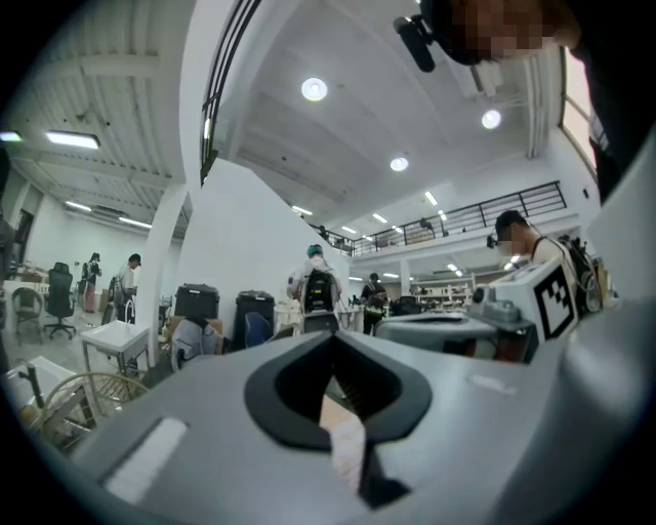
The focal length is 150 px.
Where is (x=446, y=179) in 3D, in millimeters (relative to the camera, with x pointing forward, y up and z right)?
(5017, 3190, 4793)

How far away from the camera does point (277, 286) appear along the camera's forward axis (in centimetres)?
311.0

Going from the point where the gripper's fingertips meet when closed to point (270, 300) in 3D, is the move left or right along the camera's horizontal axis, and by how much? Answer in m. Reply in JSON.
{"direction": "left", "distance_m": 0.906}

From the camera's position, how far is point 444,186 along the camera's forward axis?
5.693m

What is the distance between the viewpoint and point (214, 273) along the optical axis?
2346 millimetres

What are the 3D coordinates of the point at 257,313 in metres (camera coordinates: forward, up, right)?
(1.909, -0.752, -0.964)

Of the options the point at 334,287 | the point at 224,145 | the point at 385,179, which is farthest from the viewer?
the point at 385,179

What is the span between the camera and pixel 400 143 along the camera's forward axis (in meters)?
4.330

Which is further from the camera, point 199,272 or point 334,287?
point 199,272

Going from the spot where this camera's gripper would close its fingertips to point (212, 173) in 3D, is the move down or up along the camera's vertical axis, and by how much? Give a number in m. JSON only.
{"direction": "up", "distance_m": 1.744}

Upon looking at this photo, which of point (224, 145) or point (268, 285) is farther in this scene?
point (224, 145)

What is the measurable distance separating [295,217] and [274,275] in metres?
1.489

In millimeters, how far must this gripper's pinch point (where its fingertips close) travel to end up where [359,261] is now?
6743

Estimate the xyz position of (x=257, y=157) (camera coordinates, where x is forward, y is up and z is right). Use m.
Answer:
(5.255, 4.058, -2.878)

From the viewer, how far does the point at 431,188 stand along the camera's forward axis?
5880 mm

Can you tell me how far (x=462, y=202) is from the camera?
6.272 metres

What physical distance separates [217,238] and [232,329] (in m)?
1.684

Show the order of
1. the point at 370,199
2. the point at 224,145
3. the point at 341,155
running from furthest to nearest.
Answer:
the point at 370,199 → the point at 341,155 → the point at 224,145

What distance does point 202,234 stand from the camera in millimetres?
2276

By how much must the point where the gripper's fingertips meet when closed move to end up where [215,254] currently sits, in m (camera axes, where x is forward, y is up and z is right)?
(2.287, 0.106, -2.036)

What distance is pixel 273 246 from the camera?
3159mm

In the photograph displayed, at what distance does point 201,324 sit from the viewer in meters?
1.205

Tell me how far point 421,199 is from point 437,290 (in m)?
4.881

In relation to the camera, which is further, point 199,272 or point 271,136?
point 271,136

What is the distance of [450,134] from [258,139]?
21.664 feet

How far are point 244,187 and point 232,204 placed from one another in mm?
496

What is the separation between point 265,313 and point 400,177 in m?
6.837
